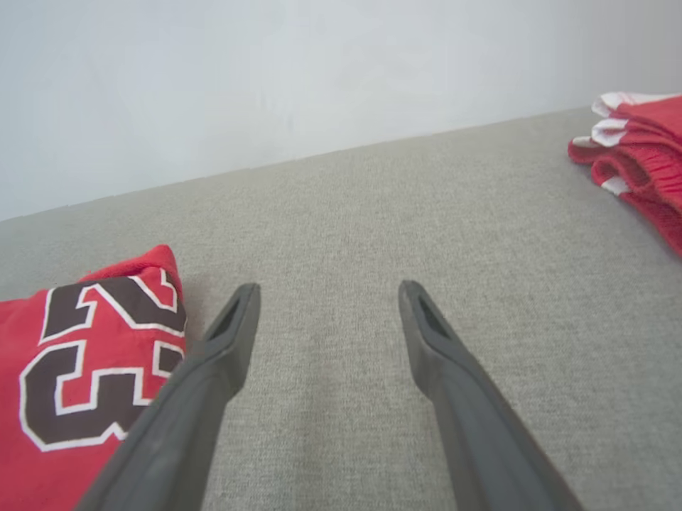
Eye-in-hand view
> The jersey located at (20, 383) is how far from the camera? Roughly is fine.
Approx. 15 cm.
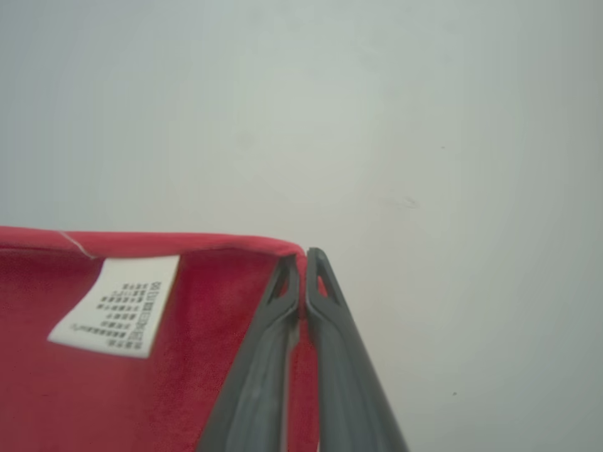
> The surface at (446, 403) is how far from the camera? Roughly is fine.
Approx. 50 cm.
